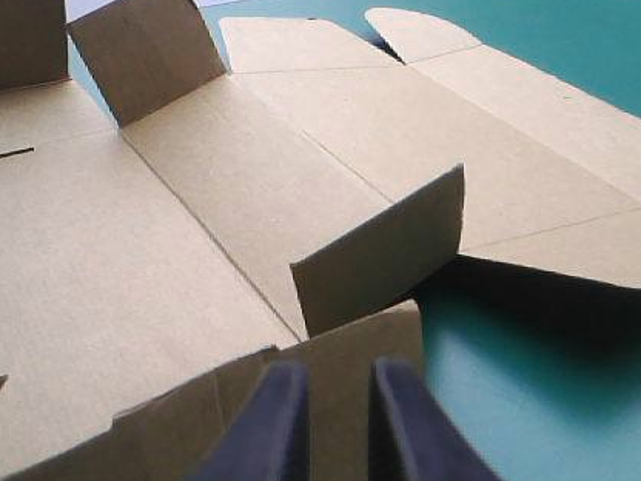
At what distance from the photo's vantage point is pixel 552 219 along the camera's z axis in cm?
48.9

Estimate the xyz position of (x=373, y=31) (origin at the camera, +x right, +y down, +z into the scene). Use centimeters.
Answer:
(5.3, -20.9, 75.4)

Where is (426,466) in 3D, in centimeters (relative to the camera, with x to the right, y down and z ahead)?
(1.2, 2.5, 8.5)

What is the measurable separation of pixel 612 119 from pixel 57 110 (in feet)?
1.447

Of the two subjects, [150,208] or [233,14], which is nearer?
[150,208]

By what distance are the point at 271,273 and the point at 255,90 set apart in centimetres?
24.0

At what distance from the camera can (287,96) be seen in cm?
62.7

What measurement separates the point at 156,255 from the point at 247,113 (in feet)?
0.609

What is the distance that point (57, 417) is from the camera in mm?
358

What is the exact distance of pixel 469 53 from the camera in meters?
0.709

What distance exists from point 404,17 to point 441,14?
0.137 feet

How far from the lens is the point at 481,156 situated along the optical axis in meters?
0.556

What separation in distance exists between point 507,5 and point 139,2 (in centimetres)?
42.9

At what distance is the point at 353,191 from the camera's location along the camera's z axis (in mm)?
517

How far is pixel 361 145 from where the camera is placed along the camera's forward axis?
1.858 feet

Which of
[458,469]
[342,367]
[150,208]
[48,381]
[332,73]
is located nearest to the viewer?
[458,469]

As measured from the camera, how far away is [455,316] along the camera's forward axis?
42.2 cm

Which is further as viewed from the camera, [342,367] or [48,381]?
[48,381]

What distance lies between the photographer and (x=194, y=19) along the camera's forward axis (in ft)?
1.953

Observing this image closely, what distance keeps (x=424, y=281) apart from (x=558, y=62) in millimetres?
354

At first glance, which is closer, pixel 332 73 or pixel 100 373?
pixel 100 373

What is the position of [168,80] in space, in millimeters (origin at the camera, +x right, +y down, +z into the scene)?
(-118, -125, 595)

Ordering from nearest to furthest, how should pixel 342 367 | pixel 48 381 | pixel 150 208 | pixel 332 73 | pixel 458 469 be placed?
pixel 458 469, pixel 342 367, pixel 48 381, pixel 150 208, pixel 332 73
